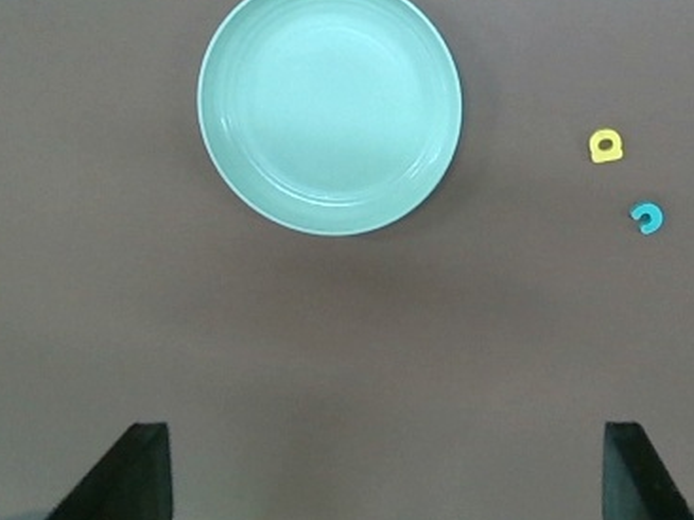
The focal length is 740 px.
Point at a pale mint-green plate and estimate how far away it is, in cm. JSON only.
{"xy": [329, 97], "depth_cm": 56.5}
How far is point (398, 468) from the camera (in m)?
0.644
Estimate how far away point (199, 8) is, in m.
0.558
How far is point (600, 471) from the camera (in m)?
0.640
